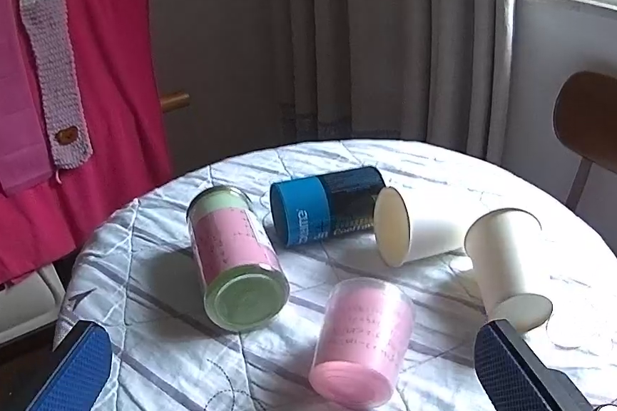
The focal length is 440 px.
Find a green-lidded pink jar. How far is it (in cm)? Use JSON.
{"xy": [246, 289], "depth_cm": 31.7}
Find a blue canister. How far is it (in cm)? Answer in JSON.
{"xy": [313, 208], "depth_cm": 40.4}
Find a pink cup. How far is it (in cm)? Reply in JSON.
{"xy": [364, 334], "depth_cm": 25.6}
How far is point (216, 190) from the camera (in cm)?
40.9
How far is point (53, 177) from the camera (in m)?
1.015
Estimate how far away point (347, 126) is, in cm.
136.7
